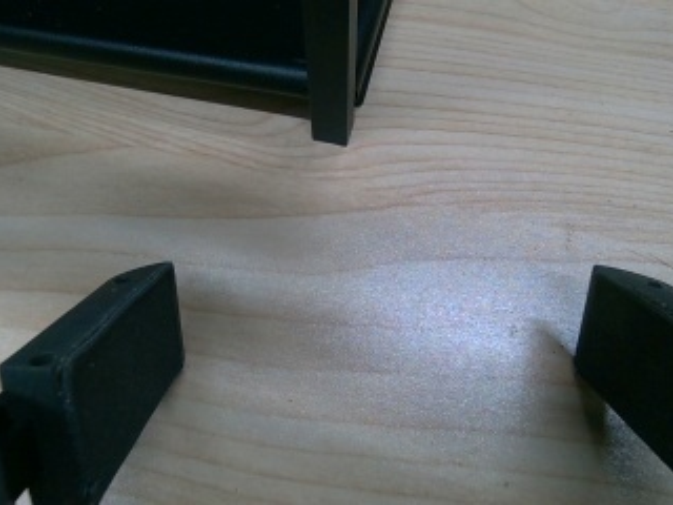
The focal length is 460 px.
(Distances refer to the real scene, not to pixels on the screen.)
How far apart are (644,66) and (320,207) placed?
0.131 metres

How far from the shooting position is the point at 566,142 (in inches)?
6.08

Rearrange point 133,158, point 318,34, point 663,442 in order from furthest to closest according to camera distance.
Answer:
point 133,158 > point 318,34 > point 663,442

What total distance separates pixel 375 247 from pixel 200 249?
0.179 feet

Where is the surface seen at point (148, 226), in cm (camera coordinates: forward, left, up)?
(14.7, 6.1, 0.8)

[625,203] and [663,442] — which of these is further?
[625,203]

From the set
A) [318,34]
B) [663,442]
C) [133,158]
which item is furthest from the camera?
[133,158]

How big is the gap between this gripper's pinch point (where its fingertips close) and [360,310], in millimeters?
26

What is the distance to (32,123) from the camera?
163 mm

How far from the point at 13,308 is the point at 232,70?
0.098 m

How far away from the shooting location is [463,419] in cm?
12.5

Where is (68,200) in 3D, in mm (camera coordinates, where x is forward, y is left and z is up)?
(151, 89, 17)

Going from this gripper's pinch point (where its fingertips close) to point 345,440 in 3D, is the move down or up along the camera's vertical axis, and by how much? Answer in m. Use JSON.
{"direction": "down", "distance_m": 0.044}

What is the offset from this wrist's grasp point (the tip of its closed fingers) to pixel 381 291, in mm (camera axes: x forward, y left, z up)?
(25, -4, -5)

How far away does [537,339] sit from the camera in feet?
0.432

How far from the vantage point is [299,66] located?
0.137 metres

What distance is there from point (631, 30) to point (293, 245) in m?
0.153

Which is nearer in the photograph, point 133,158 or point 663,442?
point 663,442

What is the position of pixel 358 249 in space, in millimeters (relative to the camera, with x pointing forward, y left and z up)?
(142, -7, 1)

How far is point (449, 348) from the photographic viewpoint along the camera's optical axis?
0.431 feet

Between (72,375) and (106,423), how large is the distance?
0.49 inches

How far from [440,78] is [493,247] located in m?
0.066

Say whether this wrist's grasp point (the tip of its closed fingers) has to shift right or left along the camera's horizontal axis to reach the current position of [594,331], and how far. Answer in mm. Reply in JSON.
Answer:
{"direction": "right", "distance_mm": 42}

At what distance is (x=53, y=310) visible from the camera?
138mm

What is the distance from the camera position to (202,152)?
0.156m

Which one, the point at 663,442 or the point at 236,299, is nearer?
the point at 663,442

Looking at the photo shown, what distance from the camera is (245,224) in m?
0.146
